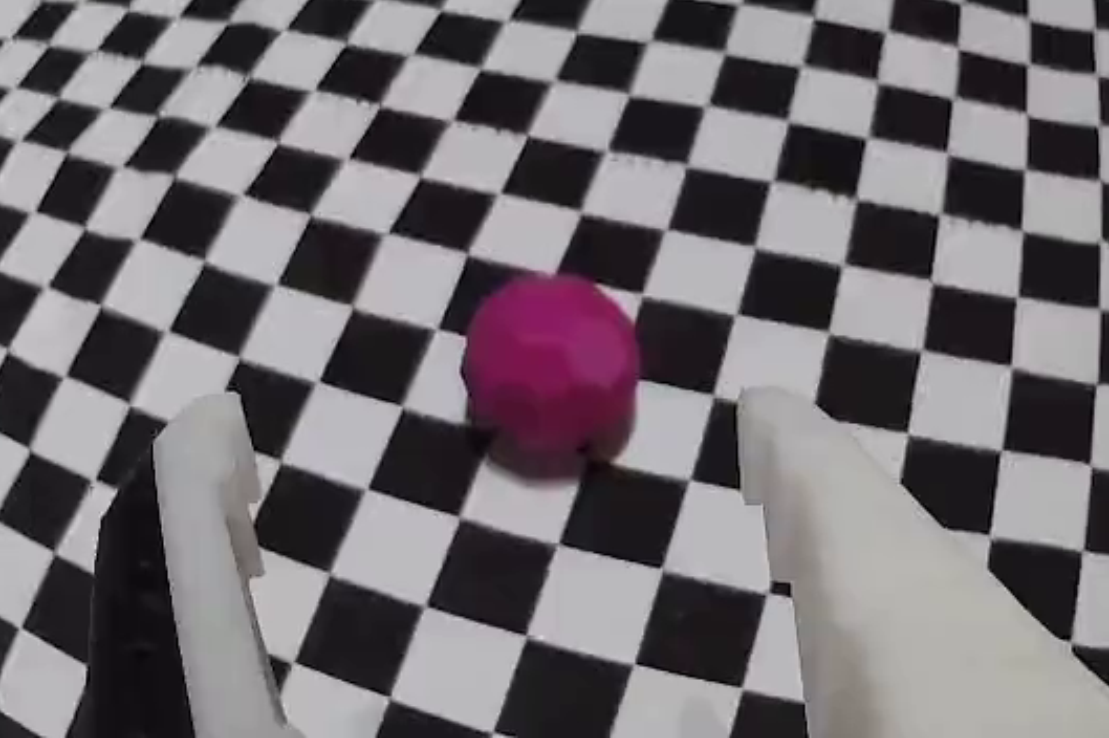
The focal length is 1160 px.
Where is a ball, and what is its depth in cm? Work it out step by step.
Location: (552, 370)
Endpoints: (464, 365), (638, 365)
Size in the image = 638 − 464 = 174 px
Actual size ≈ 3.2 cm
Depth = focal length × actual size ÷ size in the image = 1160 × 3.2 ÷ 174 = 21.3 cm
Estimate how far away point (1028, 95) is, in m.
0.287
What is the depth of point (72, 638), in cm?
19.1
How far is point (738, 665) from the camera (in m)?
0.194
